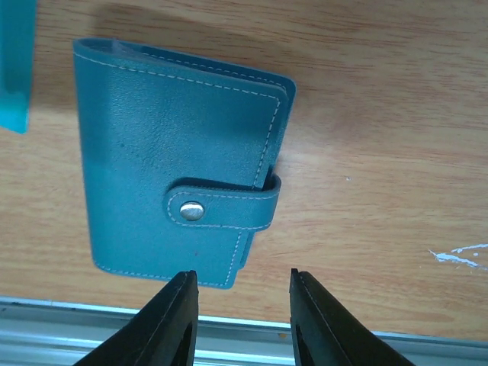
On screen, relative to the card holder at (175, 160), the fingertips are lower.
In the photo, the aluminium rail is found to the left of the gripper.
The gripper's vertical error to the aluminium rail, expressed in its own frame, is 116 millimetres down.
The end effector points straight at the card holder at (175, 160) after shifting 26 millimetres to the left and 30 millimetres up.
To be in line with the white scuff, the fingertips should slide 109 millimetres to the right.
